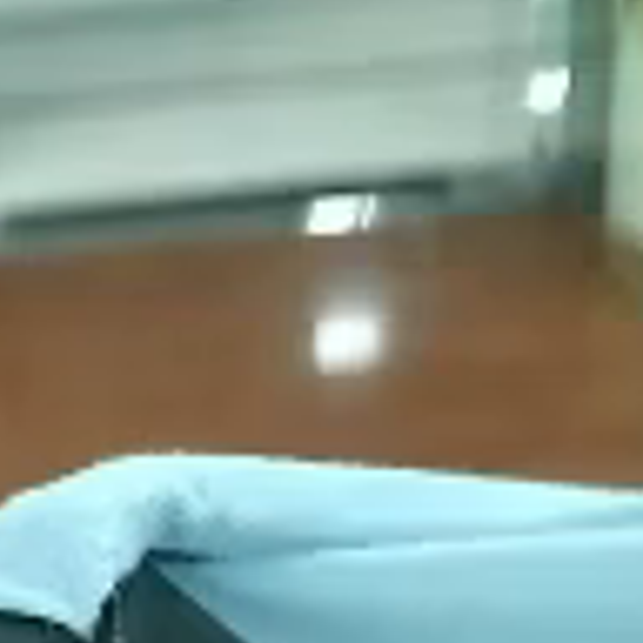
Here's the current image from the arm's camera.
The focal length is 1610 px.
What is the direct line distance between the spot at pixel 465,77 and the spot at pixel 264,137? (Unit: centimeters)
~18.9 centimeters

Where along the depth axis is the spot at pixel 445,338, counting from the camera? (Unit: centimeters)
~128.6 centimeters

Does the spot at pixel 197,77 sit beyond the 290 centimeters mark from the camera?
no

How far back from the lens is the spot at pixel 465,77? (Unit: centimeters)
~149.2 centimeters

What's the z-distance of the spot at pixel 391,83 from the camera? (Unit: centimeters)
~149.1 centimeters

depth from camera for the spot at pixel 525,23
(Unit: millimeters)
~1479 millimeters

